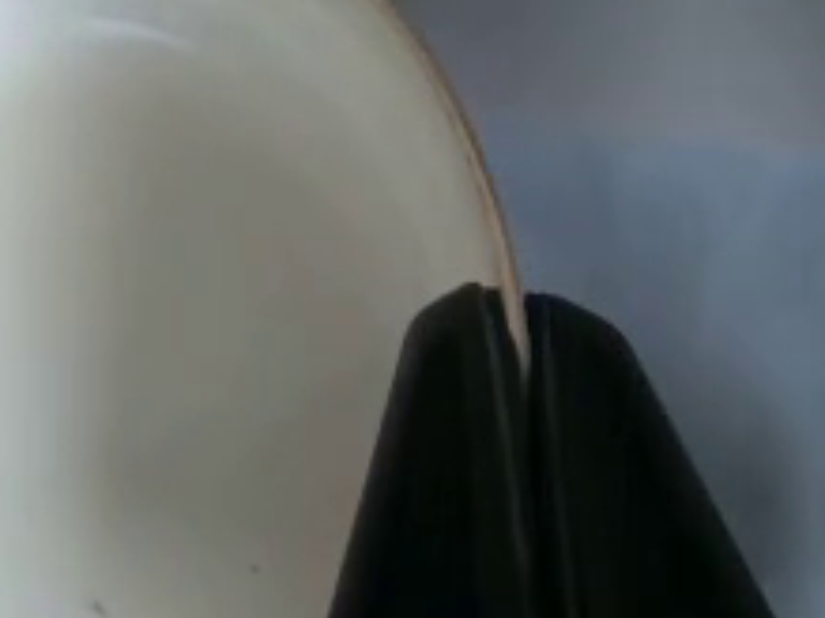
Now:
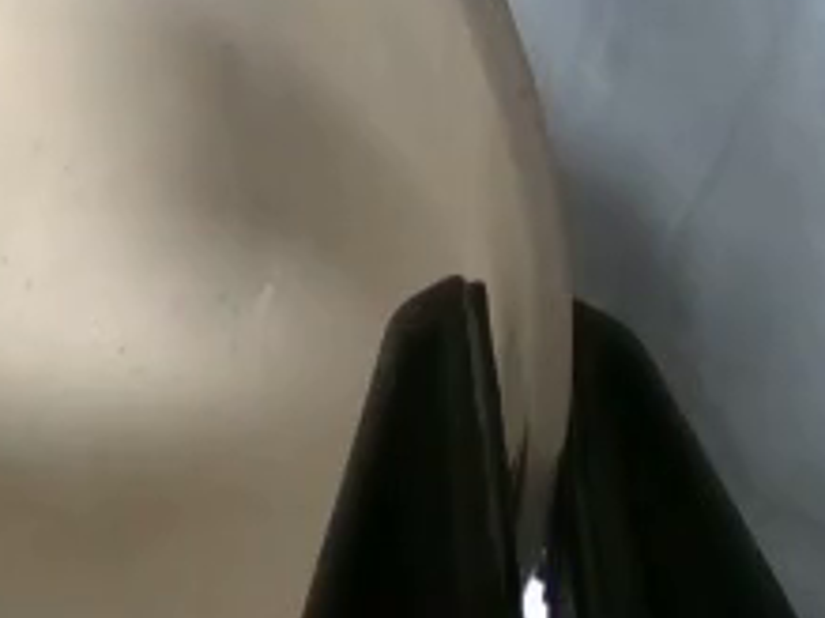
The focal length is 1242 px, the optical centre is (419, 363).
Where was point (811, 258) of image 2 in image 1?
[680, 347]
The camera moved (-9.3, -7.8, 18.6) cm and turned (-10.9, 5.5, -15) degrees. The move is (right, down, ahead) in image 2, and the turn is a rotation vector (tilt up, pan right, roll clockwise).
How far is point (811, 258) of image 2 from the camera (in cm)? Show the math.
Match in image 1: (680, 347)
Lens distortion: small
With the camera's turn undone = (680, 347) rotated by (10.9, -5.5, 15) degrees = (588, 165)
Disparity in x = 588 − 811 = -223 px
Pixels from centre = 588 − 419 = 169 px
Depth = (focal length × move right − pixels from centre × move ahead) ÷ disparity = (1242 × (-9.3) − 169 × 18.6) ÷ (-223) = (-11550.6 − 3143.4) ÷ (-223) = -14694 ÷ (-223) = 65.9 cm
